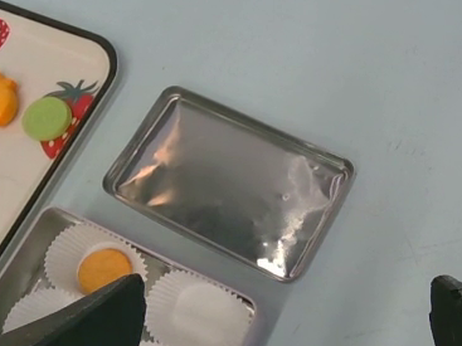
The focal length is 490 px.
Discarding the one that sits higher in the picture, which of the orange cookie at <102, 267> or the green disc is kept?
[A] the orange cookie [B] the green disc
A
A tally swapped the sizes of the two items. Which item, the metal tin at <203, 169> or the green disc, did it record as the small one?
[A] the metal tin [B] the green disc
A
If the wrist turned the camera toward the green disc, would it be turning left or right?
[A] right [B] left
B
